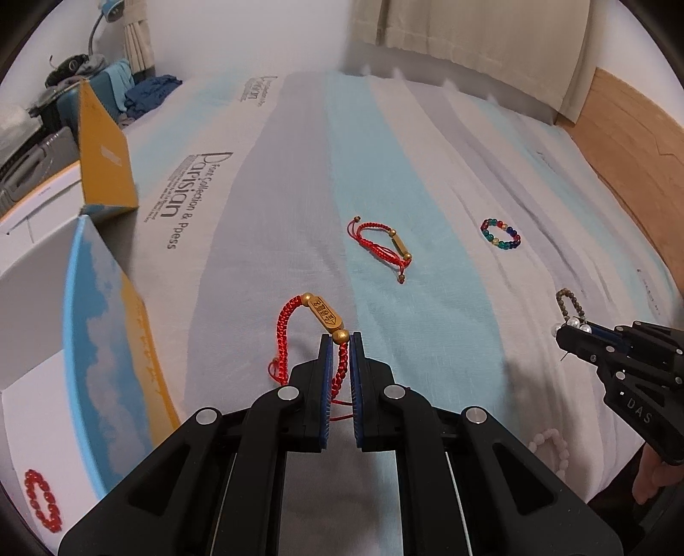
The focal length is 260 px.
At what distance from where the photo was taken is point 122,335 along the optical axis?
132mm

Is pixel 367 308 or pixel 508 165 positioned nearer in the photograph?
pixel 367 308

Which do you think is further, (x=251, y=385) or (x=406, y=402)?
(x=251, y=385)

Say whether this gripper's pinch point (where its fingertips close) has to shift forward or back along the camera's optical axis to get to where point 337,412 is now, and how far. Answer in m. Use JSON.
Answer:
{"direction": "forward", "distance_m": 0.046}

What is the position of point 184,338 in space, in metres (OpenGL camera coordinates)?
(-0.134, -0.049, -0.195)

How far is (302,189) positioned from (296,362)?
237 millimetres

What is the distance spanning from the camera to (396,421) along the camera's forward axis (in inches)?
2.66

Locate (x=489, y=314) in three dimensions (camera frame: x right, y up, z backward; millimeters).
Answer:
(155, -34, -241)

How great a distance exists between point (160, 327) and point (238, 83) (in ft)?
2.93

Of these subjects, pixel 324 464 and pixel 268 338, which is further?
pixel 268 338

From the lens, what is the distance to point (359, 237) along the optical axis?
281 millimetres

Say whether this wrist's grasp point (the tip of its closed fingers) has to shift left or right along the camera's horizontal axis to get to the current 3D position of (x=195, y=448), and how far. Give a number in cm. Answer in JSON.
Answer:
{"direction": "left", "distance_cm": 3.6}

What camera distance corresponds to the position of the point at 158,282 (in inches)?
8.77

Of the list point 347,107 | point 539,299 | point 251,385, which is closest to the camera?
point 251,385

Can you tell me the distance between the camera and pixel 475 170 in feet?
1.50

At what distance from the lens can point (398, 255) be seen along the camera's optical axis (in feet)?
0.90

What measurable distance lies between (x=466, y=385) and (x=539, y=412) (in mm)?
96

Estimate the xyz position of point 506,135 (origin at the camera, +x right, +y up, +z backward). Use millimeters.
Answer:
(588, 516, -686)

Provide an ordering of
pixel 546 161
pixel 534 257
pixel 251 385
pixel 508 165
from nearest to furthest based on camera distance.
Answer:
pixel 251 385
pixel 534 257
pixel 508 165
pixel 546 161

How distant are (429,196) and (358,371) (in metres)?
0.34

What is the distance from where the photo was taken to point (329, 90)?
673mm

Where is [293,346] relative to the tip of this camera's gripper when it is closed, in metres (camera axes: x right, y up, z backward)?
(-0.037, -0.017, -0.073)

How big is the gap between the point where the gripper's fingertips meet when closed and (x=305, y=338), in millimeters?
84

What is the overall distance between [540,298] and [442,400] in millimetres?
200

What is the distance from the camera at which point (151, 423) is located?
0.11 meters

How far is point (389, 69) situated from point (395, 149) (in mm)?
736

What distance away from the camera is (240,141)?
1.436ft
